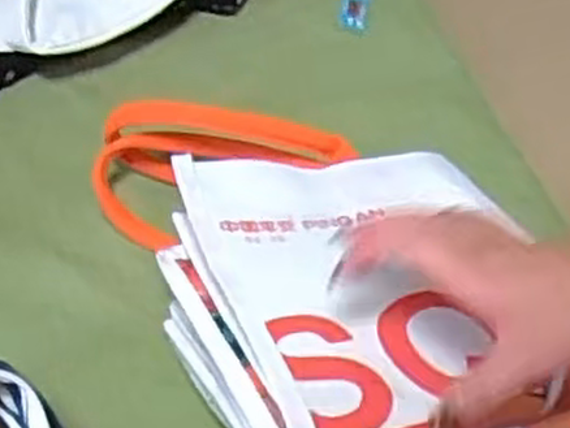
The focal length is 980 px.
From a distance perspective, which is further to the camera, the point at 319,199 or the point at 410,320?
the point at 319,199

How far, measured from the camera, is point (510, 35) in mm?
1535

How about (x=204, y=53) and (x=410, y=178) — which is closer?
(x=410, y=178)

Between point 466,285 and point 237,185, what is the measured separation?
215 millimetres

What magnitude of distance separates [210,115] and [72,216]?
0.140m

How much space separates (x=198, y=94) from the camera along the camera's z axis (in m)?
0.815

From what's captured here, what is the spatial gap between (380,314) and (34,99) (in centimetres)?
37.4

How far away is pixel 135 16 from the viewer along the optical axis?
2.512 ft

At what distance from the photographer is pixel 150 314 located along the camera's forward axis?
69.3 cm

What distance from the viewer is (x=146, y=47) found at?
31.90 inches

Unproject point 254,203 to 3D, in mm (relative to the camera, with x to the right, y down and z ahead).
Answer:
(-20, -7, 623)

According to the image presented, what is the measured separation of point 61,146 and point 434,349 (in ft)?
1.185

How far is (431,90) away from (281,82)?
12.5 centimetres

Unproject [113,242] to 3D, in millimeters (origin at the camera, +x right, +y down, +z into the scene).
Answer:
(-127, 21, 719)

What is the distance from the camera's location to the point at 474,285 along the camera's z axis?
1.475 feet

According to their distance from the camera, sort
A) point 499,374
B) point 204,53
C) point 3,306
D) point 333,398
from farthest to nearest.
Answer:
point 204,53, point 3,306, point 333,398, point 499,374

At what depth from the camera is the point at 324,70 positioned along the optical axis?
2.647ft

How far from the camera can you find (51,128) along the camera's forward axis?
773mm

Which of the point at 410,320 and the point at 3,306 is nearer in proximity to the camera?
the point at 410,320

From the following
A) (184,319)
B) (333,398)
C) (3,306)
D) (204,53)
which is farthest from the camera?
(204,53)

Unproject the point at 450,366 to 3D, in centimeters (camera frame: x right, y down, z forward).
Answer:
(8.8, 8.1, 53.5)

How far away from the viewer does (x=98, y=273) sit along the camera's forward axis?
0.713 meters

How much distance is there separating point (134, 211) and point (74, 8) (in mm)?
170
